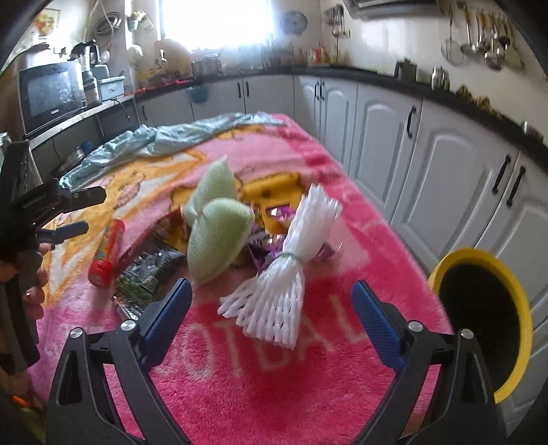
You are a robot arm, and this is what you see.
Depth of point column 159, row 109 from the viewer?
The camera is 49in from point column 159, row 109.
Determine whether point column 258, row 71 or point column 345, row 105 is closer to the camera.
Should be point column 345, row 105.
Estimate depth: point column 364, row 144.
Maybe 36in.
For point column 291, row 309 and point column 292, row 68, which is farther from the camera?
Point column 292, row 68 is deeper.
